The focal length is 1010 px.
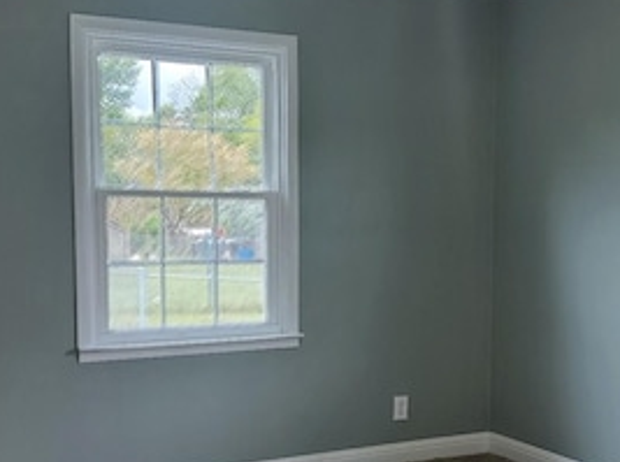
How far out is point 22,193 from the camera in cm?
429

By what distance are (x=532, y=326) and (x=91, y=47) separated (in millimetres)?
2440

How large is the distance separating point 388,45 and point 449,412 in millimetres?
1897

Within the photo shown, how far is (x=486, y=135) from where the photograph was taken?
207 inches

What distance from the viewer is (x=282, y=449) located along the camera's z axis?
482 cm

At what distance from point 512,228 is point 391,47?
1.10 meters

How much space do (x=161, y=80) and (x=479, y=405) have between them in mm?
2328

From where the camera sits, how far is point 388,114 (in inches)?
198

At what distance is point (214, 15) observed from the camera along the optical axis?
15.2 ft

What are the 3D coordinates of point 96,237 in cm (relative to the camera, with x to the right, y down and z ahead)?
(-90, 3, 440)

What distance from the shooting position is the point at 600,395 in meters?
4.52

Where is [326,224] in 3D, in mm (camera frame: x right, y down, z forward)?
(84, -30, 4903)

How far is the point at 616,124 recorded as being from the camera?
14.6ft

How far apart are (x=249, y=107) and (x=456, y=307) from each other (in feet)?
4.87

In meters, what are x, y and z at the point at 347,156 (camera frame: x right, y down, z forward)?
(0.19, -0.36, 4.94)

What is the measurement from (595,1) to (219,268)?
82.4 inches

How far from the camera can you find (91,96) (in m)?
4.40

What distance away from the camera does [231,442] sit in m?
4.71
